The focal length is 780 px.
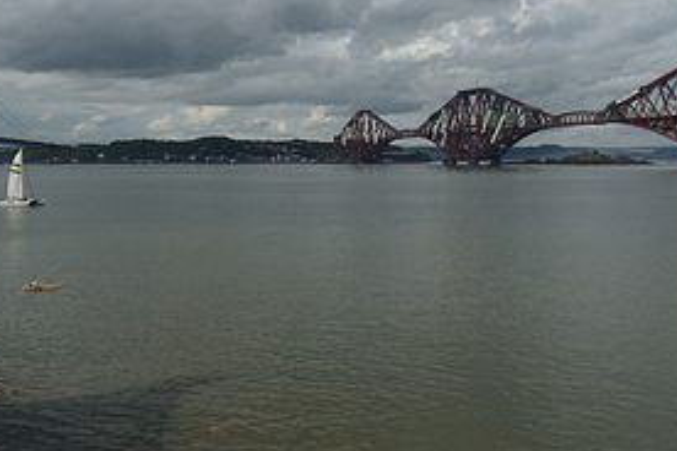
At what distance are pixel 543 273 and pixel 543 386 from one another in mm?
15644

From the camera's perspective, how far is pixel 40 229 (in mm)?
55521

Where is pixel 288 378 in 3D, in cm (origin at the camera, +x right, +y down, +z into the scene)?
(-95, 311, 1665)

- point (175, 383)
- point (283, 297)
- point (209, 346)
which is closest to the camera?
point (175, 383)

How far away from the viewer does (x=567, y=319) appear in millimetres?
21528

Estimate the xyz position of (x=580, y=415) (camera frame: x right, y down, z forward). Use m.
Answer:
(4.27, 3.33, 13.63)

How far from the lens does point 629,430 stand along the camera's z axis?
12.8 metres

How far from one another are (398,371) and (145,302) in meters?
12.0

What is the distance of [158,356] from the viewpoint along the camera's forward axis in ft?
62.7

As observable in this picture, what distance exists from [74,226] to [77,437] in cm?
4654

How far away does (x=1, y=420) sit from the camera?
48.0ft

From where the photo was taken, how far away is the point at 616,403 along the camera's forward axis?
1414 centimetres

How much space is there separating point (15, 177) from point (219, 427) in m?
70.5

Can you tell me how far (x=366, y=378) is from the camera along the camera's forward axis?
1645 cm

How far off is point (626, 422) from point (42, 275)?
26.3 meters

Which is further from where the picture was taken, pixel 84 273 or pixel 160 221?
pixel 160 221

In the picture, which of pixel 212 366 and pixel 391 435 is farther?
pixel 212 366

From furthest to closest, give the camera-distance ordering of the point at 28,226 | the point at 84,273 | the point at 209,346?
the point at 28,226 > the point at 84,273 > the point at 209,346

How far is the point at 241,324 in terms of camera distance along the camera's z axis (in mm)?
22369

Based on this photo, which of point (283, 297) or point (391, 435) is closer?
point (391, 435)

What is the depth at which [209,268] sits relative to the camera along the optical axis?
34.4 m

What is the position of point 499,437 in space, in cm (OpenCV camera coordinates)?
(264, 342, 1277)

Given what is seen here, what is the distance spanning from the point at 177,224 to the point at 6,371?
131 ft
